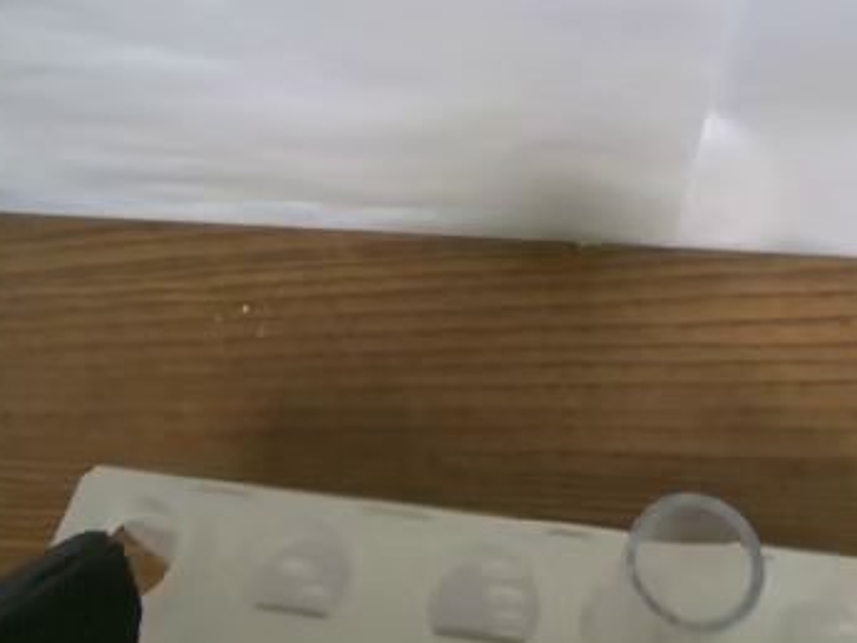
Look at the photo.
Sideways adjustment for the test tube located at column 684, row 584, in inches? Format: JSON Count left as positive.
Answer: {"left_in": -1.0}
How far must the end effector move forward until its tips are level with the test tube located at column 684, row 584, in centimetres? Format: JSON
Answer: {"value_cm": 2.8}
